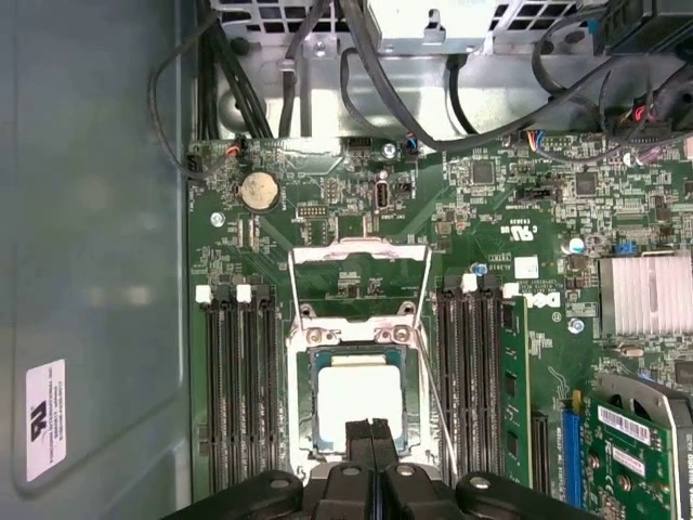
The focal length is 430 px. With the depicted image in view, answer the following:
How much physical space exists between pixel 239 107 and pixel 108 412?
0.565 feet

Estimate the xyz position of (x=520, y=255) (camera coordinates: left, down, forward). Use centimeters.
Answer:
(-9.7, -0.5, 23.6)

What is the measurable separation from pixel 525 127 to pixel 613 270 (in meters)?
0.089

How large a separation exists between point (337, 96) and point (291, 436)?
192mm

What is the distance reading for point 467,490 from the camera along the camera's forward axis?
0.336 feet

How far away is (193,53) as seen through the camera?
0.247 m

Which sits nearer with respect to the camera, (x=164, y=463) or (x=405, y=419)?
(x=164, y=463)

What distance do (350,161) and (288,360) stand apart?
0.368 ft

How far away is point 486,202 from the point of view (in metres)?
0.237

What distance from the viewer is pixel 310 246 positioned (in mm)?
233

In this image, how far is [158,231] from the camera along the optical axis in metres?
0.203

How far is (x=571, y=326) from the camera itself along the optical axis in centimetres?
23.4

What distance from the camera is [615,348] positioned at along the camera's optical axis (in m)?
0.234

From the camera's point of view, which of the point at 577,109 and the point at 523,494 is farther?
the point at 577,109

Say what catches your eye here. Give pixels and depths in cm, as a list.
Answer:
- cpu [356, 401]: 22.2 cm
- green motherboard [509, 218]: 23.7 cm

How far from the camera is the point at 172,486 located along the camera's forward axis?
0.212 meters

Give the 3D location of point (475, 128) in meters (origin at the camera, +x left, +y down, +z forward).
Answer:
(-0.077, -0.080, 0.251)
